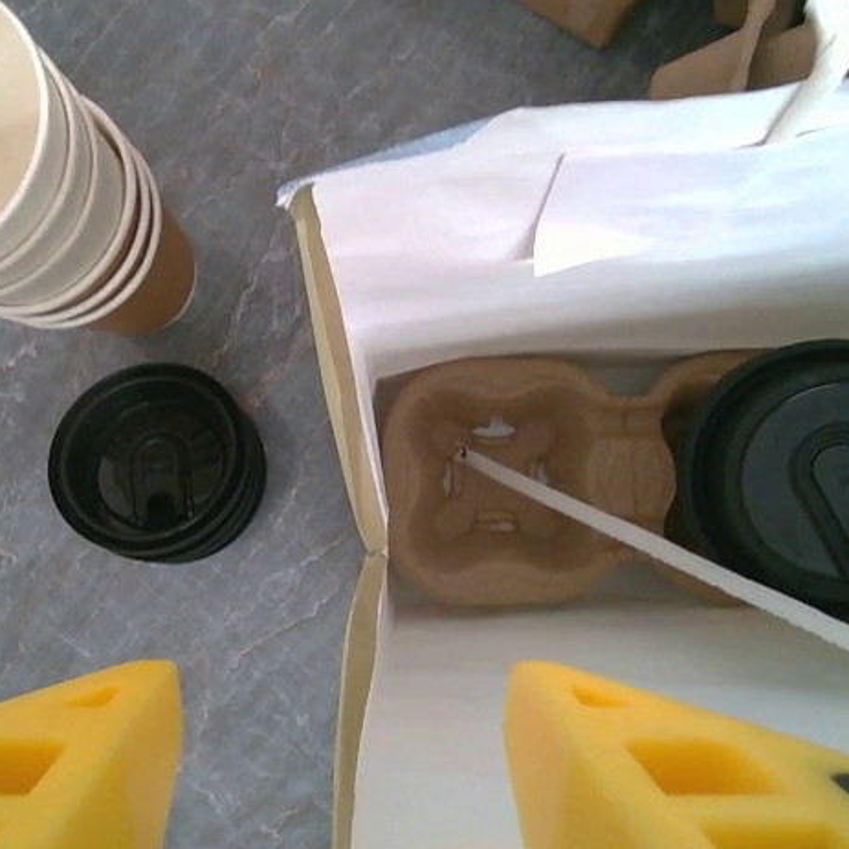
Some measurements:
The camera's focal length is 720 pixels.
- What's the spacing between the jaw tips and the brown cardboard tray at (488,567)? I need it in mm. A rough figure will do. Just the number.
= 233
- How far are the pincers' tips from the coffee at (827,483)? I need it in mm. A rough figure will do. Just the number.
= 194
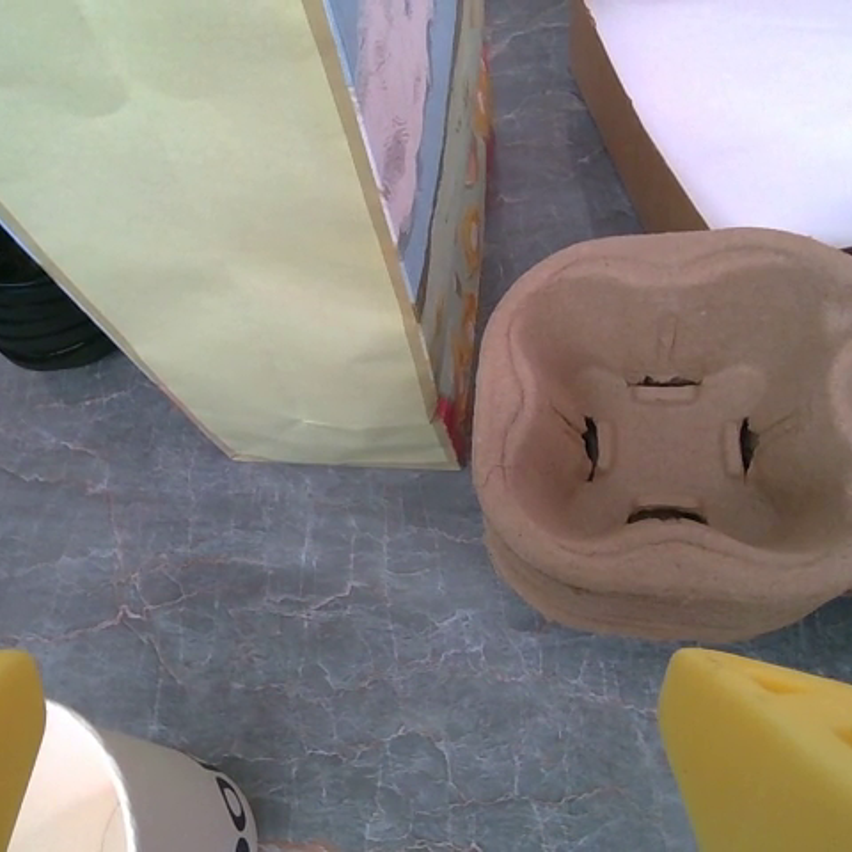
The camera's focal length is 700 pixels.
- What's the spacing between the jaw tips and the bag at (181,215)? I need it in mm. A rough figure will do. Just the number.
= 134
